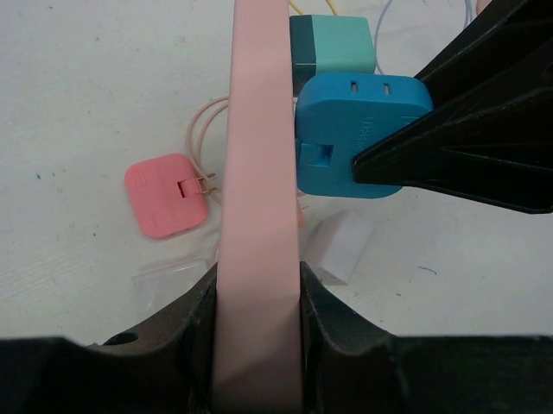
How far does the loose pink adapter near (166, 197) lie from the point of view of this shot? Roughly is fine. The depth of the loose pink adapter near (166, 197) is 27 cm.
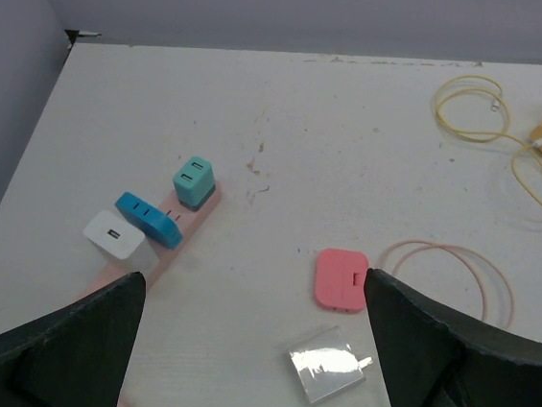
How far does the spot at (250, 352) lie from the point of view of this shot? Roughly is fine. The depth of the spot at (250, 352) is 36 cm.
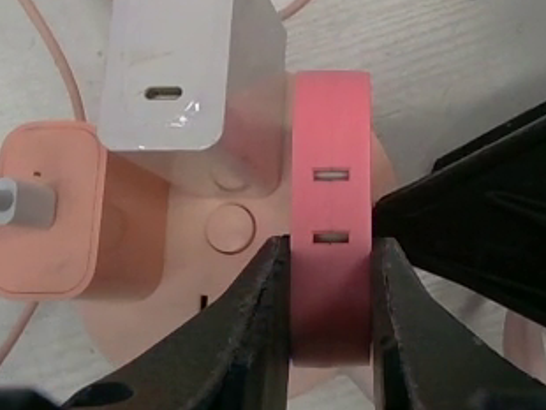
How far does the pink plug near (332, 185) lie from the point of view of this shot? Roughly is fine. The depth of the pink plug near (332, 185) is 13 cm.
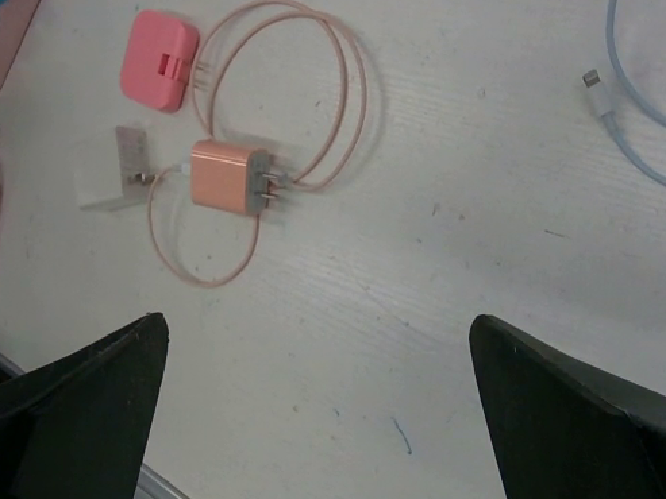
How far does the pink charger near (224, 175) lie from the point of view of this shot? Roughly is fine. The depth of the pink charger near (224, 175) is 32 cm.
